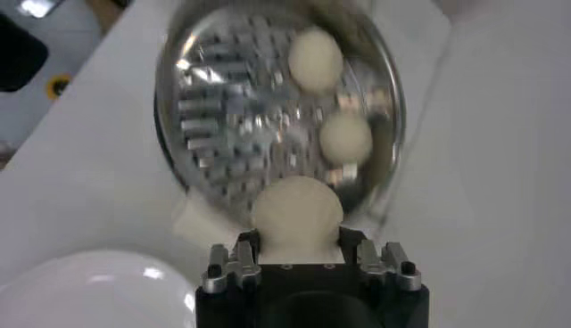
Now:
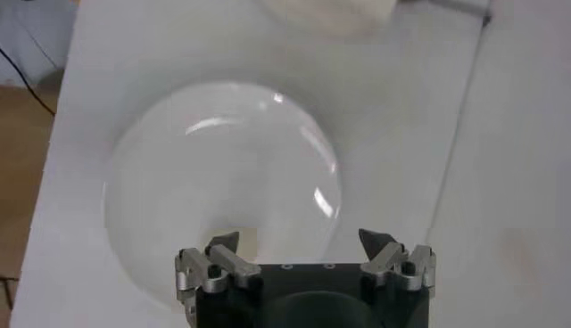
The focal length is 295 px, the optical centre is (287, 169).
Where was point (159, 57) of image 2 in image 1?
[69, 213]
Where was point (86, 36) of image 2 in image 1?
[4, 188]
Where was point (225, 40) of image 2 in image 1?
[138, 206]
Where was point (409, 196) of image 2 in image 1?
out of view
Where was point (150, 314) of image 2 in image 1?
out of view
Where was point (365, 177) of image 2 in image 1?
out of view
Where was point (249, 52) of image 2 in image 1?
[158, 218]
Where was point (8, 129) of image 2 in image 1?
out of view
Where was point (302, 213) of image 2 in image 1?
out of view
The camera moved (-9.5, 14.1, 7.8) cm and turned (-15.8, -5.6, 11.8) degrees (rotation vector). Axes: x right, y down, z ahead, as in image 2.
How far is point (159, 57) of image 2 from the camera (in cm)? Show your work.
Match in image 1: (69, 213)
Lens distortion: small
With the camera's turn undone = (69, 213) rotated by (15.8, 5.6, -11.8) degrees = (119, 169)
Disparity in y = 169 − 57 = 112 px
Pixels from centre = 169 − 169 = 0 px
Depth = (focal length × move down − pixels from centre × move ahead) ÷ disparity = (295 × 14.1 − 0 × 7.8) ÷ 112 = (4159.5 − 0) ÷ 112 = 4159.5 ÷ 112 = 37.1 cm
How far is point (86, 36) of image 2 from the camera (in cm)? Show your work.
Match in image 1: (4, 188)
Lens distortion: small
With the camera's turn undone = (4, 188) rotated by (15.8, 5.6, -11.8) degrees = (57, 159)
Disparity in y = 159 − 36 = 123 px
Pixels from centre = 159 − 169 = -10 px
Depth = (focal length × move down − pixels from centre × move ahead) ÷ disparity = (295 × 14.1 − (-10) × 7.8) ÷ 123 = (4159.5 − (-78)) ÷ 123 = 4237.5 ÷ 123 = 34.5 cm
